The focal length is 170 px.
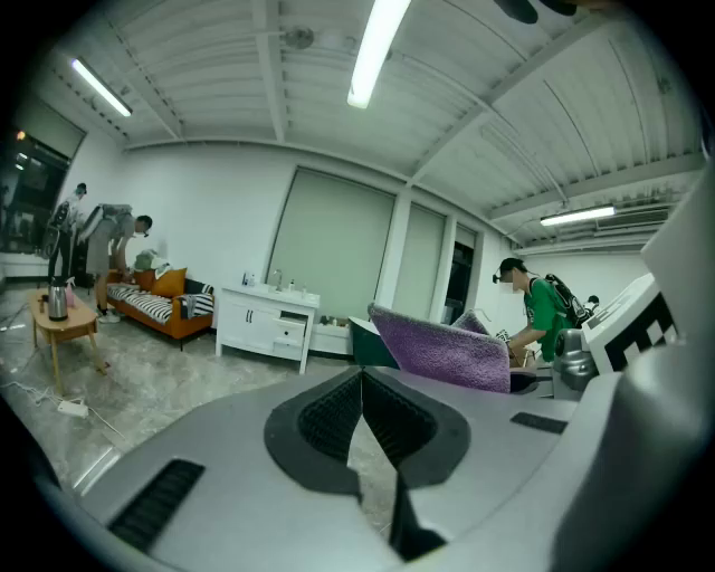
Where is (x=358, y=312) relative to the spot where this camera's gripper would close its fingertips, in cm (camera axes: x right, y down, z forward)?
(-2.4, 34.5, 229.7)

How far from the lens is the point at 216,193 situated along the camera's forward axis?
66.02 inches

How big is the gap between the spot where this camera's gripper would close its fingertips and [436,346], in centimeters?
5.1

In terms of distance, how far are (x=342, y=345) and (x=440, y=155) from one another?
2668 mm

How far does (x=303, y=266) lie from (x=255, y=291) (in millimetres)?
834

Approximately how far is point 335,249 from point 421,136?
1798 mm

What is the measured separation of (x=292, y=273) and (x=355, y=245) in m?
0.96

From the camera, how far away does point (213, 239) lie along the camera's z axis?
1712 millimetres

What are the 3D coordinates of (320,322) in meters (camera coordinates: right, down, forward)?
(-0.513, 0.495, 2.153)

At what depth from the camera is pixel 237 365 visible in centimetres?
137.6

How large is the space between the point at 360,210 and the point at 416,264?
1.18 m

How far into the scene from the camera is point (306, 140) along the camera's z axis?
5.732ft

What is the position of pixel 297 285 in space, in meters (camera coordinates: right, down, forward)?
(-0.821, 0.010, 2.178)

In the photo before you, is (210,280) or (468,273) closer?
(210,280)

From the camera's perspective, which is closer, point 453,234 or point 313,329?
point 313,329

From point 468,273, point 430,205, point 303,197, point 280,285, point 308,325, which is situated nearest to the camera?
point 308,325

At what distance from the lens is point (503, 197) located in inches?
79.71

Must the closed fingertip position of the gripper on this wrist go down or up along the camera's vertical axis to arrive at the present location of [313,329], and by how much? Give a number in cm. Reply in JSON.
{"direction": "down", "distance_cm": 51.2}

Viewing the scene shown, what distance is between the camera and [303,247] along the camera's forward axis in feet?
7.12

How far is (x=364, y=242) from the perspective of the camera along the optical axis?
2.37 metres

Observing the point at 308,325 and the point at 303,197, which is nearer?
the point at 308,325

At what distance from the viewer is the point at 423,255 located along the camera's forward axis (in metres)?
2.60

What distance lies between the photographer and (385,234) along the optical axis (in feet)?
8.03

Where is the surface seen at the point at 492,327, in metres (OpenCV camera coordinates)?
(2.691, 0.877, 2.848)

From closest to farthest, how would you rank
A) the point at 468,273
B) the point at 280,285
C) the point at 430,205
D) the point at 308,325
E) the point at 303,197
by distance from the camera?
the point at 308,325 → the point at 280,285 → the point at 303,197 → the point at 430,205 → the point at 468,273

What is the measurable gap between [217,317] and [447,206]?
379.3 cm

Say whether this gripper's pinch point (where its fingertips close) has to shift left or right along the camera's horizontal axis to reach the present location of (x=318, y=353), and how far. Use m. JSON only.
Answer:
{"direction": "left", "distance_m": 0.535}
